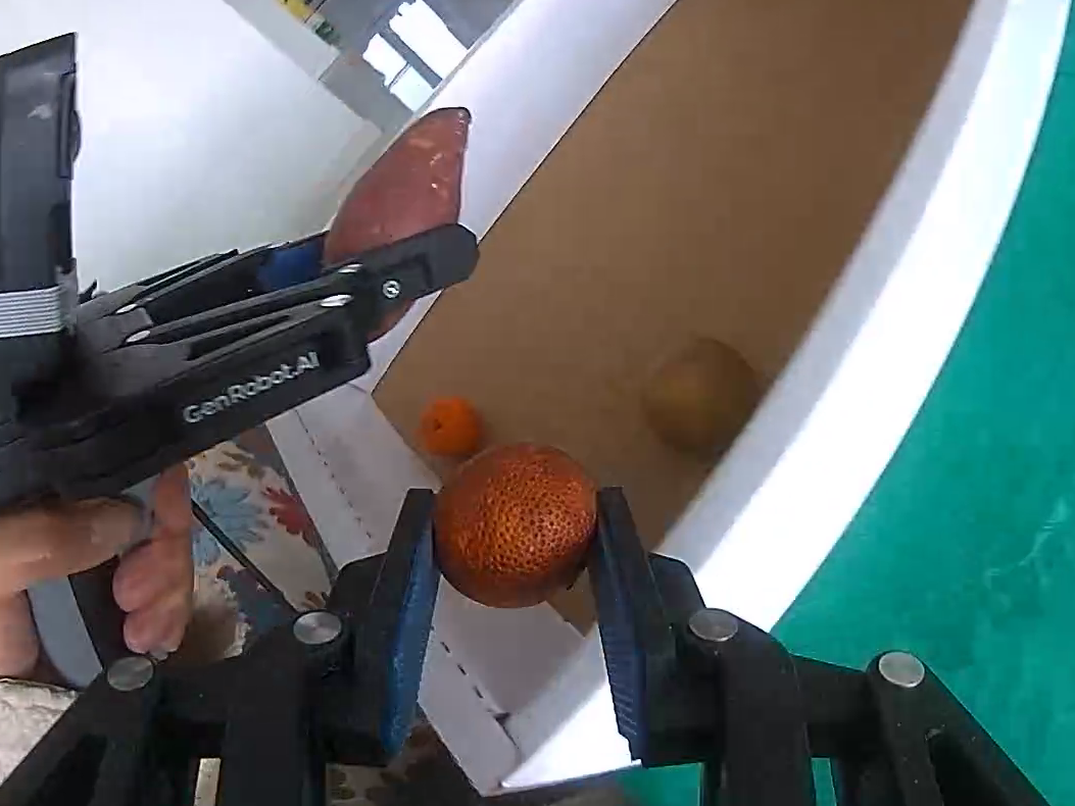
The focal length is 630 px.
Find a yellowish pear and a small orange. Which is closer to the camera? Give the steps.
Yellowish pear: pixel (702, 395), depth ≈ 23.0 cm
Small orange: pixel (451, 425), depth ≈ 32.1 cm
Comparison: 23.0 < 32.1
Closer to the camera: yellowish pear
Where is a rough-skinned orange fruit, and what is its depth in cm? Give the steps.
Pixel: (515, 524)
Opposite edges: (516, 443), (516, 608)
Size in the image = 608 - 443 = 165 px
Actual size ≈ 3.2 cm
Depth = focal length * actual size / size in the image = 630 * 3.2 / 165 = 12.2 cm
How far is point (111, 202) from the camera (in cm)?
162.9
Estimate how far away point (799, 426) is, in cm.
14.8
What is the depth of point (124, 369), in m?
0.12
